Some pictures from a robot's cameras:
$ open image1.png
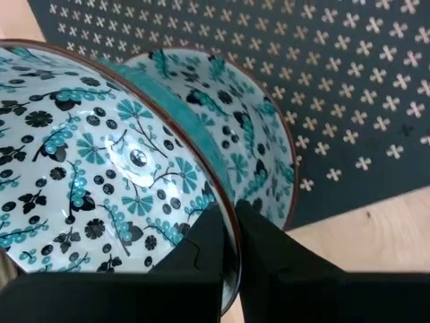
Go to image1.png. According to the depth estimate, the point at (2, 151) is 5.1 inches from the camera.
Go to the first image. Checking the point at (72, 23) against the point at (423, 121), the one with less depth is the point at (423, 121).
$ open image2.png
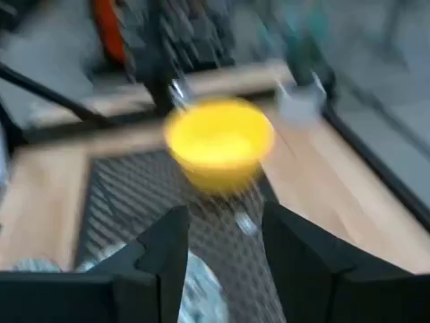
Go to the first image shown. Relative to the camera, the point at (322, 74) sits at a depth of 6.4 inches.
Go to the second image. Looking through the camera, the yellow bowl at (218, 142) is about 12.9 inches away.
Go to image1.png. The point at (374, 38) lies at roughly 6.1 inches from the camera.
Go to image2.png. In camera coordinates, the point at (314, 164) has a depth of 23.0 inches.
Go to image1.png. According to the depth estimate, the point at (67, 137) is 5.5 inches from the camera.
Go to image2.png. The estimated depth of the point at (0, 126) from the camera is 24.0 inches.
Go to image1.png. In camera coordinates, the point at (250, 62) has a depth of 6.9 inches.
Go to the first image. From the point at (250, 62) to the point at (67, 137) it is 4.4 inches.
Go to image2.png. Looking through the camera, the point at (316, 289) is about 2.7 inches away.
